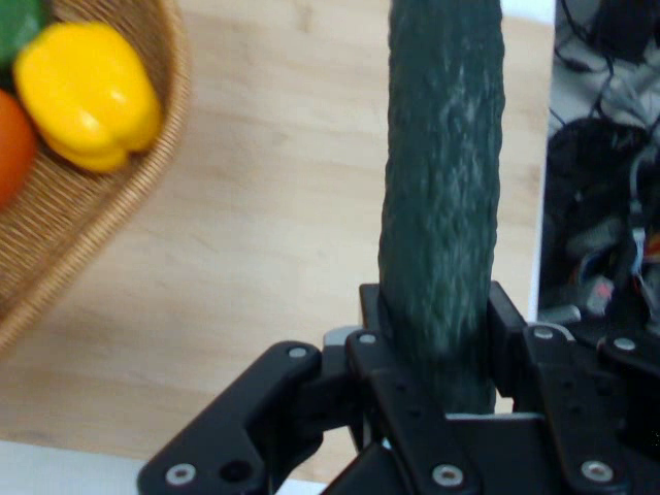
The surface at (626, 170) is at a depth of 33.1 inches.
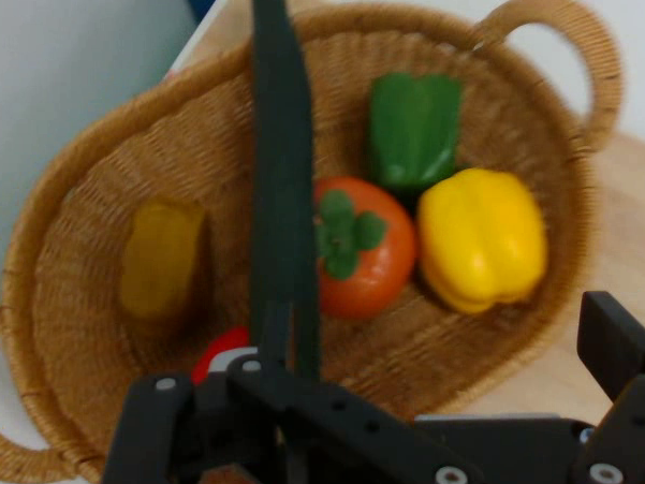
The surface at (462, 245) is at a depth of 14.9 inches.
